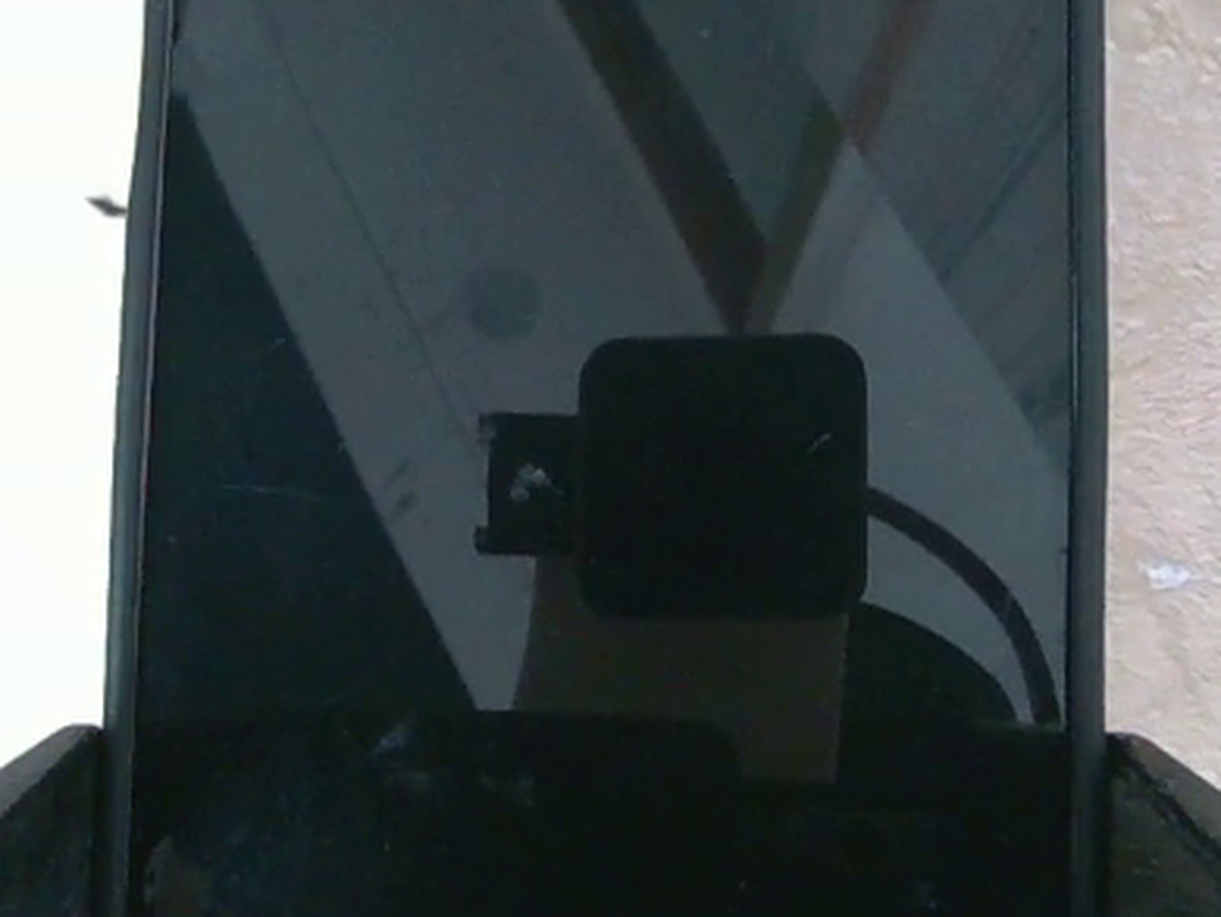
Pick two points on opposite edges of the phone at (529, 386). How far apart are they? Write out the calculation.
Actual span ≈ 7.1 cm
Edges: (126, 386), (1100, 386)
Span in pixels = 1100 - 126 = 974 px
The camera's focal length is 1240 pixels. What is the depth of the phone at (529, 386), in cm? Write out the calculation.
Depth = focal length * actual span / span in pixels = 1240 * 7.1 / 974 = 9.0 cm
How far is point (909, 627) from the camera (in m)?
0.086
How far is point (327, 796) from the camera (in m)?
0.088
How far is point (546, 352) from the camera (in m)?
0.090
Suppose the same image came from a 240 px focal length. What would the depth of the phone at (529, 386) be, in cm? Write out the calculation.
Depth = focal length * actual span / span in pixels = 240 * 7.1 / 974 = 1.7 cm
